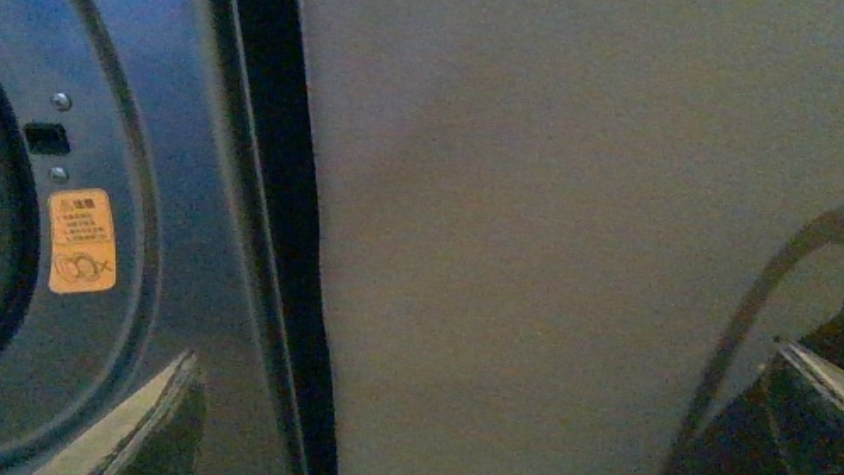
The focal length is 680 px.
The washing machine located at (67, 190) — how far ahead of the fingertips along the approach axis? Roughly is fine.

21 cm

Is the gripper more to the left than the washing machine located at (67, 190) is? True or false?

false

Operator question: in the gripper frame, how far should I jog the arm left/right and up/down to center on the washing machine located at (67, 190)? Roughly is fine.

18 cm left, 9 cm down

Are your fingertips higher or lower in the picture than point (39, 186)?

lower

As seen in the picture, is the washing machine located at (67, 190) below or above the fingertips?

above

